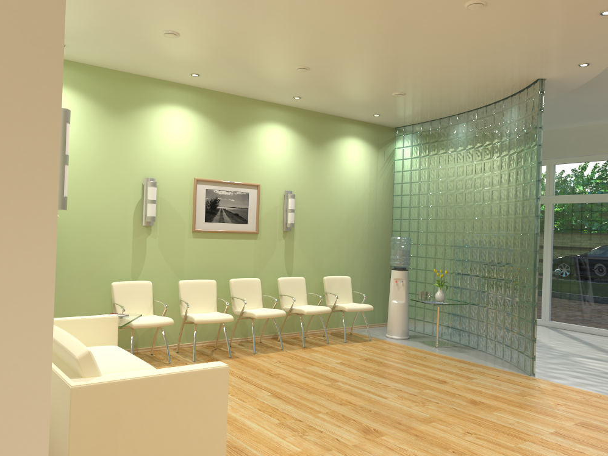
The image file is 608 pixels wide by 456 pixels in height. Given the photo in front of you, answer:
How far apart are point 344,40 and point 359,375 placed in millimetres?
3455

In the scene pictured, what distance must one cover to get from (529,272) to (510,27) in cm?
284

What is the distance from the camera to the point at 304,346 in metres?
7.15

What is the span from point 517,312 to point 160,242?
4436mm

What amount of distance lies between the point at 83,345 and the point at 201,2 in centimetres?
289

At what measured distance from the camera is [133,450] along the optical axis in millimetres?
2799

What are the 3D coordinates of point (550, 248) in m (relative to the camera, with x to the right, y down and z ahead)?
(4.41, 0.36, 9.64)

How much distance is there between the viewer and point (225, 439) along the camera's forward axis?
312 cm

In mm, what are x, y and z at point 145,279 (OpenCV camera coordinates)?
(-1933, 628, 6596)

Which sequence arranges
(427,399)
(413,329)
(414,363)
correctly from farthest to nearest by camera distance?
(413,329) > (414,363) > (427,399)

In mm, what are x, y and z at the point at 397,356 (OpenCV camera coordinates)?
(1189, 1625, 6839)

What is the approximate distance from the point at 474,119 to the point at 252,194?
3308 mm

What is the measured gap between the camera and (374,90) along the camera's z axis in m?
6.84

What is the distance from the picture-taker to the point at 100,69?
6.24 meters

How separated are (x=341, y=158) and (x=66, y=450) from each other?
646cm

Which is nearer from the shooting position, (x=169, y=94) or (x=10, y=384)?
(x=10, y=384)

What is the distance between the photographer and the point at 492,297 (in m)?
7.13

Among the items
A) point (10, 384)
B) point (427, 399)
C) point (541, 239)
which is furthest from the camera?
point (541, 239)

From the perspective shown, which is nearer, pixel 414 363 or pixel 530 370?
pixel 530 370

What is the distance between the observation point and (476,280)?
748 cm

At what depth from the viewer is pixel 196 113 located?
6.97m

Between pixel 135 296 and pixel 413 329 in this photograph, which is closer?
pixel 135 296

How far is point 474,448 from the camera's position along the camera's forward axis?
392 cm
